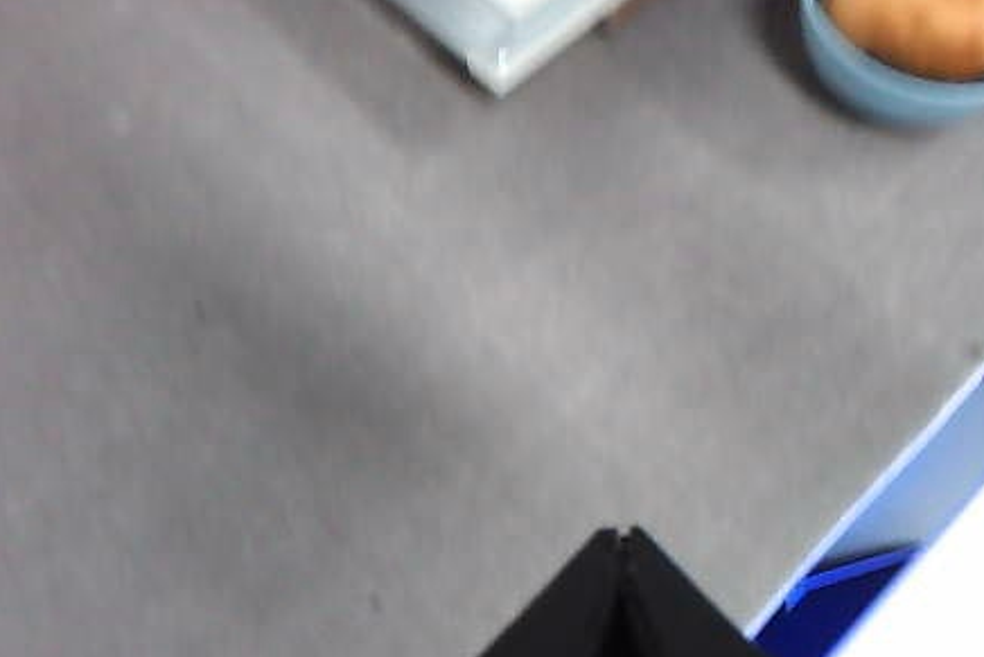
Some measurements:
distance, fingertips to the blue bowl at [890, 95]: 38cm
